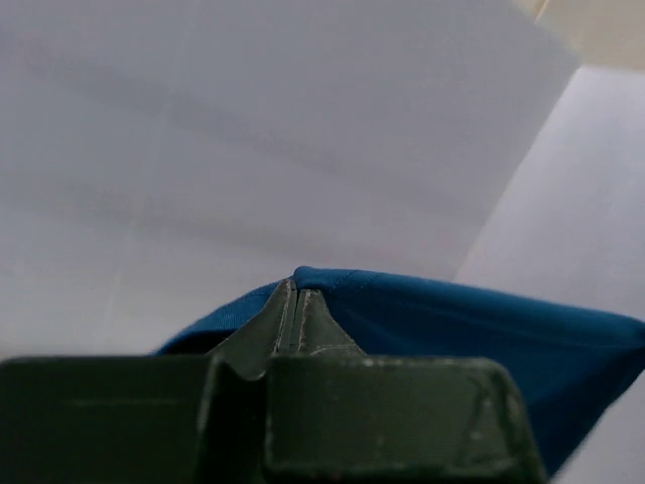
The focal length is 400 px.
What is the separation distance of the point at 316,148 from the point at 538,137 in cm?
59.2

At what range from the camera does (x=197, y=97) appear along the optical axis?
63.3cm

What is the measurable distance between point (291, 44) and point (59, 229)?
0.49 meters

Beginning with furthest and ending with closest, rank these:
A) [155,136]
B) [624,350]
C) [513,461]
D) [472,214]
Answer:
1. [472,214]
2. [155,136]
3. [624,350]
4. [513,461]

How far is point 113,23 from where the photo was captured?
0.55 meters

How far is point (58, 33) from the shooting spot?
529 mm

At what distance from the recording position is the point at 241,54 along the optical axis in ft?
2.06

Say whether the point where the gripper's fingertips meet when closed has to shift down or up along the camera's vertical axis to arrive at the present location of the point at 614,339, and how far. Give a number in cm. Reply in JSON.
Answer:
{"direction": "down", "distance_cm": 2.3}

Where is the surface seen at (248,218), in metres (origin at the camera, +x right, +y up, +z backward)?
(-0.129, 0.054, -0.771)

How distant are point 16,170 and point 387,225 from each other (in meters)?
0.70

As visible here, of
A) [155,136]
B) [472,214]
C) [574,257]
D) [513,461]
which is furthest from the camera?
[472,214]

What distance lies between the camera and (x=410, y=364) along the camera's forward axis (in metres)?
0.03

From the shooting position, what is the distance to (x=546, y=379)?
174mm

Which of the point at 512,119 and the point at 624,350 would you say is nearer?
the point at 624,350

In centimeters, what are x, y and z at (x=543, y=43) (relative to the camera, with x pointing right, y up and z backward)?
(49.5, 43.7, -84.6)

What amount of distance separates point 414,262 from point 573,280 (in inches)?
13.72

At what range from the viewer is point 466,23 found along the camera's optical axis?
2.465ft

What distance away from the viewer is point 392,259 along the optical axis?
97.8cm

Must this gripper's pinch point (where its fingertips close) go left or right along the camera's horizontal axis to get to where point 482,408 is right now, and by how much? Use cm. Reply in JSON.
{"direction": "right", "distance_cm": 1.9}

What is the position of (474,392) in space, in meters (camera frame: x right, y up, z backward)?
(0.013, -0.012, -0.032)

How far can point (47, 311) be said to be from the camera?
27.62 inches

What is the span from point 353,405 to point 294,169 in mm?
748

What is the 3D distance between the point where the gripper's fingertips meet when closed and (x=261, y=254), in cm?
68.1

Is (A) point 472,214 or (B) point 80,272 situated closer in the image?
(B) point 80,272

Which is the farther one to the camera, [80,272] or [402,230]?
[402,230]

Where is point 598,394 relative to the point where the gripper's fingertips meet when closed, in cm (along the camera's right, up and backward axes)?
(13.1, -4.9, -2.4)

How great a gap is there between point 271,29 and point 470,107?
46.4cm
